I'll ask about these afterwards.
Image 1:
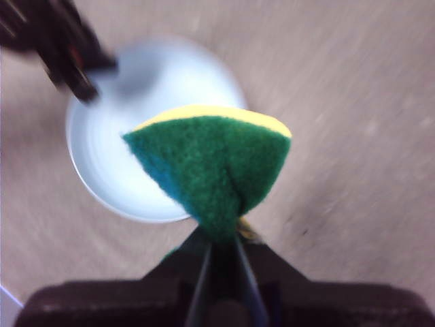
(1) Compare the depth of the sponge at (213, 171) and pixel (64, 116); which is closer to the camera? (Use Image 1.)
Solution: the sponge at (213, 171)
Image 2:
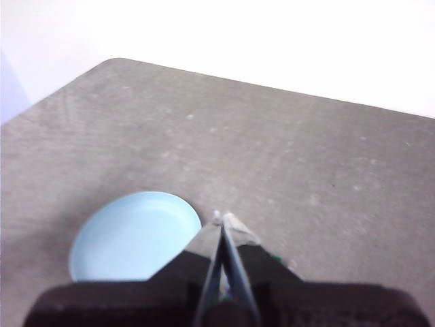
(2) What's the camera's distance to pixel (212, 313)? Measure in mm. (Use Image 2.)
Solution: 80 millimeters
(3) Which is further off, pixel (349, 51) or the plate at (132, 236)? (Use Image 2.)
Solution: pixel (349, 51)
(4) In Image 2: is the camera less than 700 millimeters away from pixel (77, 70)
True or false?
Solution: false
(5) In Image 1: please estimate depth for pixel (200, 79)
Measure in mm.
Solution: 454 millimeters
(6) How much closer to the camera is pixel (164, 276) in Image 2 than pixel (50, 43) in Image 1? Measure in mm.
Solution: 213 millimeters
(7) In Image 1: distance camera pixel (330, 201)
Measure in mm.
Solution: 394 millimeters
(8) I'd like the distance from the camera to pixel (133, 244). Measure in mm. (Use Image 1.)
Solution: 365 millimeters
